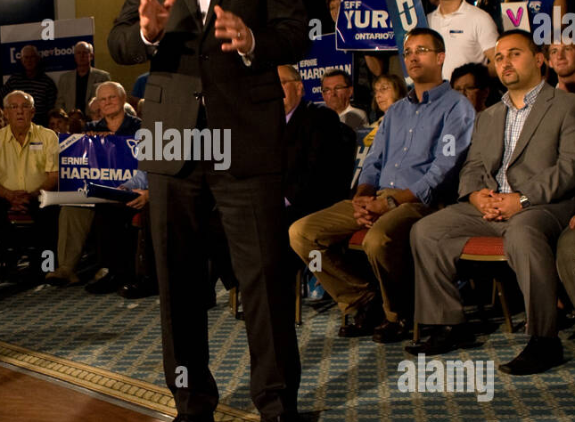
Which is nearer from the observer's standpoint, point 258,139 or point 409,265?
point 258,139

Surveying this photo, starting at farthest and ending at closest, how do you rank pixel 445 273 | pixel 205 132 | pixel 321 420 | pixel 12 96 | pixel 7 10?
pixel 7 10
pixel 12 96
pixel 445 273
pixel 321 420
pixel 205 132

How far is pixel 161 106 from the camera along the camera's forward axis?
2818 millimetres

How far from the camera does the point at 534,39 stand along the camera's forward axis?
18.1ft

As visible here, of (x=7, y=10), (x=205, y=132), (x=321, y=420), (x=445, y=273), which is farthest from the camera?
(x=7, y=10)

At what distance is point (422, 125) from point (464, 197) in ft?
1.45

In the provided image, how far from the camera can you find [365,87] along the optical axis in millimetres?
7745

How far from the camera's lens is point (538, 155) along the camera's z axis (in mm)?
4177

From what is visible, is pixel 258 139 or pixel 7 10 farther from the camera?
pixel 7 10

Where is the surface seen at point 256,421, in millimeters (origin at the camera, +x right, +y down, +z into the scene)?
(-106, 703, 3285)

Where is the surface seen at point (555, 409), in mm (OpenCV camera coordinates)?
(897, 667, 3427)

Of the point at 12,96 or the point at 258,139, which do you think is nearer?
the point at 258,139

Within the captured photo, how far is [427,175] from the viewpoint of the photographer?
4.58m

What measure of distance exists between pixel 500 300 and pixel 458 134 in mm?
876

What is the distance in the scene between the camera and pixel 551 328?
3.91 m

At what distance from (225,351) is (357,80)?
12.3 feet

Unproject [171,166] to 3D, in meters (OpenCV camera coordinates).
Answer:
(-0.33, -0.13, 2.79)

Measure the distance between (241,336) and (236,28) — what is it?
7.92 feet

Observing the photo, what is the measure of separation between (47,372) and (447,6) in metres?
3.09

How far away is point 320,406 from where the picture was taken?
11.5 ft

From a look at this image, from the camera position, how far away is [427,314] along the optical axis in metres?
4.21

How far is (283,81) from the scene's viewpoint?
5.07 metres

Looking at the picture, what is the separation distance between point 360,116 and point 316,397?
2498mm
